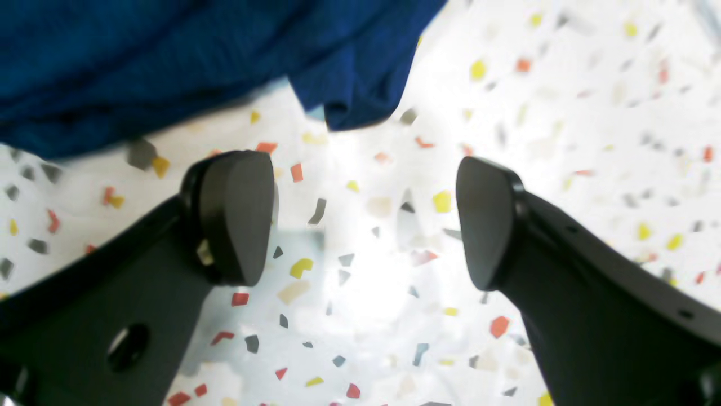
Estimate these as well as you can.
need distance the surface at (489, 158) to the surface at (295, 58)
11.3 centimetres
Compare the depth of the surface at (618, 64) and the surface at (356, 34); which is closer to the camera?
the surface at (356, 34)
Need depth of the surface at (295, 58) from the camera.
14.6 centimetres
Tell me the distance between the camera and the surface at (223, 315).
16.1 centimetres
